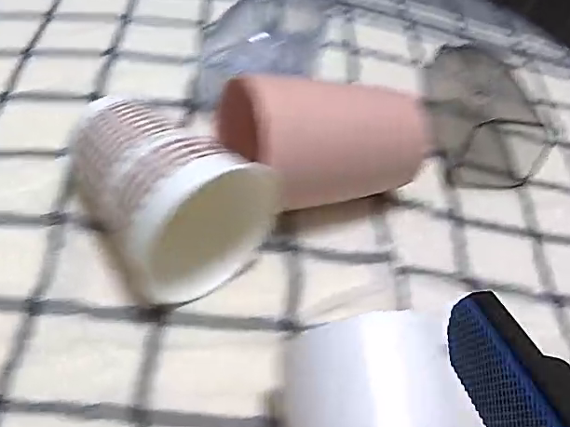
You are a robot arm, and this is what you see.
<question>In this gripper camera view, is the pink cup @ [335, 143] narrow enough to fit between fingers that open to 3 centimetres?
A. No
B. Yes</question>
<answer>A. No</answer>
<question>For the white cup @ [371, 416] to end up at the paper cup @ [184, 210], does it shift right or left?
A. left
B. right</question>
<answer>A. left</answer>
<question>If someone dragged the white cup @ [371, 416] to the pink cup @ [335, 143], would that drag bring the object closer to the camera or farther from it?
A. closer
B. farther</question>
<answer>B. farther</answer>
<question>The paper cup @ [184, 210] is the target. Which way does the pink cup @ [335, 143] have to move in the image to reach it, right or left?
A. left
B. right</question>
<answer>A. left</answer>
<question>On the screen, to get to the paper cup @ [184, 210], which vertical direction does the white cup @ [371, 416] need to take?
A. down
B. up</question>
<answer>B. up</answer>
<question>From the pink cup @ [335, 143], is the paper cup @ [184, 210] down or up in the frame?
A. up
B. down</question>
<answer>B. down</answer>
